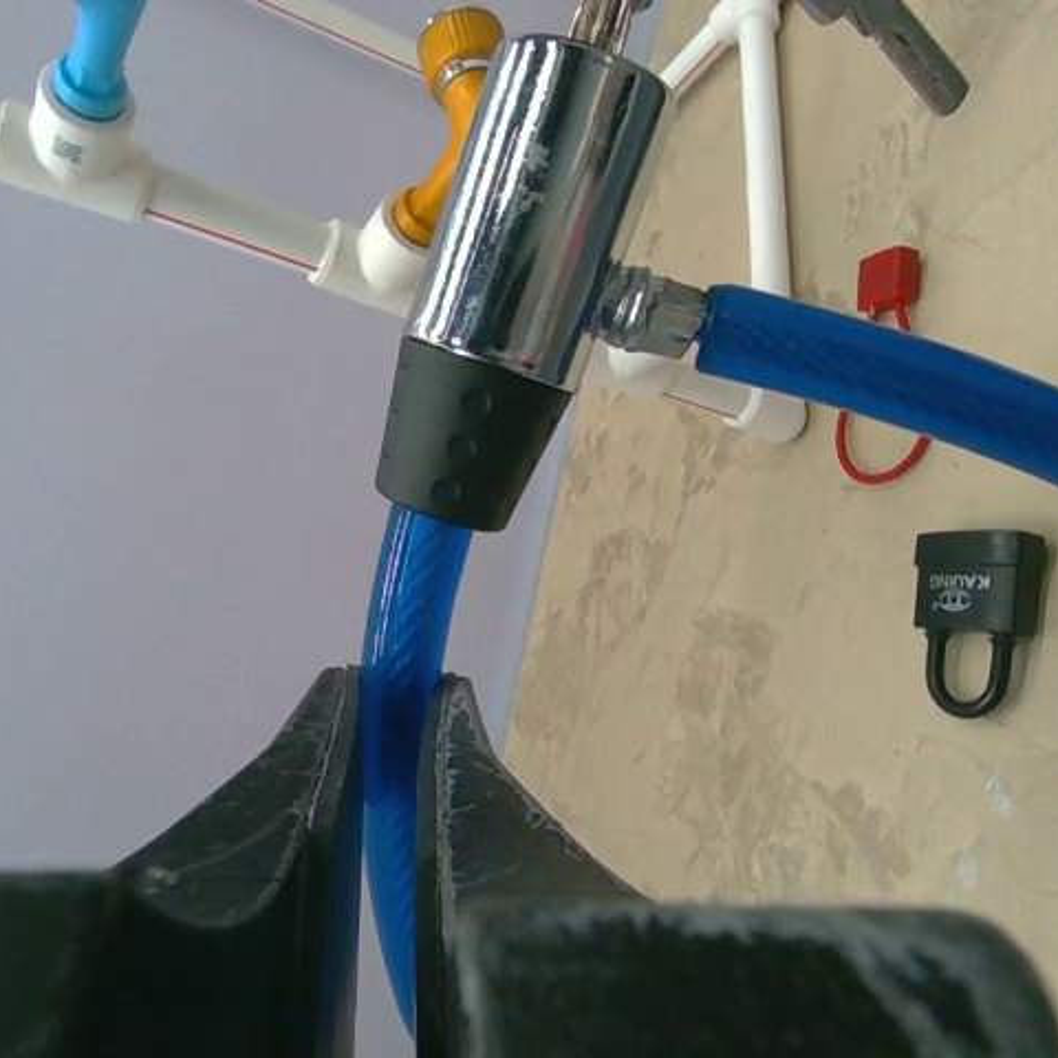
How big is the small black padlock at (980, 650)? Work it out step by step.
Physical size ≈ 8.5 cm
Edge pixels: (980, 532), (980, 715)
Size in pixels = 715 - 532 = 183 px
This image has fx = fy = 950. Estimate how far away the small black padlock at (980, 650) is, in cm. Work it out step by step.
Distance from the camera = focal length * physical size / size in pixels = 950 * 8.5 / 183 = 44.1 cm
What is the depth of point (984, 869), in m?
0.430
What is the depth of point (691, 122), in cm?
80.0
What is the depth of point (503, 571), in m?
0.873
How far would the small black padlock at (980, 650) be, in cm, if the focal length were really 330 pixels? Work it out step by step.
Distance from the camera = focal length * physical size / size in pixels = 330 * 8.5 / 183 = 15.3 cm
